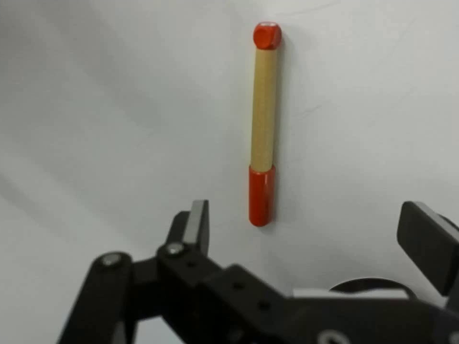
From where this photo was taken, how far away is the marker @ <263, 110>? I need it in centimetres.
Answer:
Approx. 19.4 centimetres
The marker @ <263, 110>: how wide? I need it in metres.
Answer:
Approx. 0.014 metres
